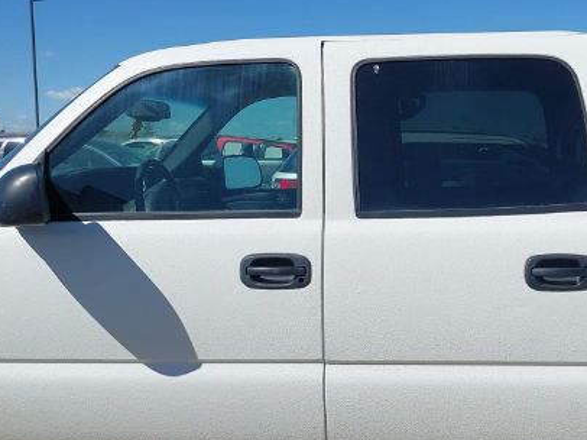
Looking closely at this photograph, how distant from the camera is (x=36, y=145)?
3414 mm

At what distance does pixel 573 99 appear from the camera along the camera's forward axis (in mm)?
3143

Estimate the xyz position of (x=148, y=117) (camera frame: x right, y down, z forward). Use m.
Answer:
(-0.52, -0.36, 3.49)

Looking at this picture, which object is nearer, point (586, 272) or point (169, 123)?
point (586, 272)

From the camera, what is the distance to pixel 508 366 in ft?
9.66

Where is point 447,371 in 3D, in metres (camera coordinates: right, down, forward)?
(0.50, 0.50, 2.99)

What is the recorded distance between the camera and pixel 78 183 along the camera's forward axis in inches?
134

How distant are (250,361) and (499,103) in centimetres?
124

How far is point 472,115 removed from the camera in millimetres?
3257

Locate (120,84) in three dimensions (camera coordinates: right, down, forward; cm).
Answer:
(-60, -47, 343)

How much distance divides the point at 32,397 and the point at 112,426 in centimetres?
29

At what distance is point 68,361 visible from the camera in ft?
10.7

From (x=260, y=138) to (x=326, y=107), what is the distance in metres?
0.31

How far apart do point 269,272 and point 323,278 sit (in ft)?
0.59

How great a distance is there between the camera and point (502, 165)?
3155 mm

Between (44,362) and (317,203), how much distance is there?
3.58 feet

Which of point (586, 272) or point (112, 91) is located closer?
point (586, 272)

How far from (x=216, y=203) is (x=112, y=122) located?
19.2 inches

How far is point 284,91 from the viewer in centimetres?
336

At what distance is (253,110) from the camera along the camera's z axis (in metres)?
3.44
